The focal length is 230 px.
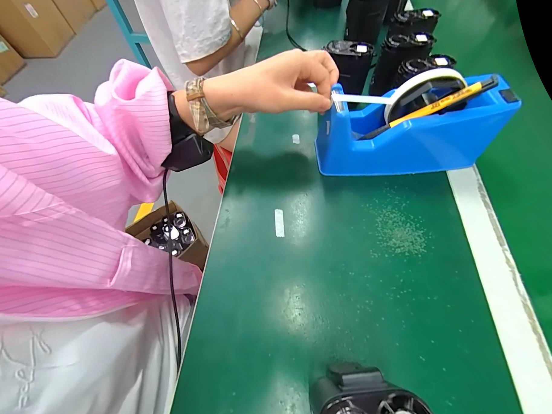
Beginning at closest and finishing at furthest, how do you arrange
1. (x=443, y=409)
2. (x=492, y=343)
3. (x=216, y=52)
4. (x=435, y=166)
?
(x=443, y=409), (x=492, y=343), (x=435, y=166), (x=216, y=52)

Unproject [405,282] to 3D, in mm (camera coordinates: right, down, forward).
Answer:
(137, 80, 248)

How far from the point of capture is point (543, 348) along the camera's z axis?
0.703 ft

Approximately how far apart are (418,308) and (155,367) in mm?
320

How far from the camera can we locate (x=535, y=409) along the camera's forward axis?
0.632 ft

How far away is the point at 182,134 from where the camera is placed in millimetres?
283

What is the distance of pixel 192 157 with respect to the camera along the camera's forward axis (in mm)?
282

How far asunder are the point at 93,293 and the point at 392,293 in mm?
293

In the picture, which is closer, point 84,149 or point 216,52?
point 84,149

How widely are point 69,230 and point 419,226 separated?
343mm

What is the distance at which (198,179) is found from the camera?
1.371 meters

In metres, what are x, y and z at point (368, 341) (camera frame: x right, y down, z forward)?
(0.089, 0.128, 0.224)

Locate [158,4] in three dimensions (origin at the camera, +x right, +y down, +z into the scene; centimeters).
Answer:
(-24.8, -42.7, 49.3)

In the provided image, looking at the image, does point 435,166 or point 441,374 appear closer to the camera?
point 441,374

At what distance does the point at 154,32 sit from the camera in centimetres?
53.0

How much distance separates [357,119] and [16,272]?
354 millimetres

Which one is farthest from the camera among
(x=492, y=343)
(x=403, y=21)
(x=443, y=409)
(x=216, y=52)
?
(x=216, y=52)

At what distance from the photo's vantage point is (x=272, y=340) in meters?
0.234

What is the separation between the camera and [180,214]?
2.816ft

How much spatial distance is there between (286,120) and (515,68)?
109.4 centimetres

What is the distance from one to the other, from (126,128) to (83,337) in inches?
7.93

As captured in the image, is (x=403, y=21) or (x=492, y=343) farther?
(x=403, y=21)

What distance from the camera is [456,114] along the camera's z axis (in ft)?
0.830
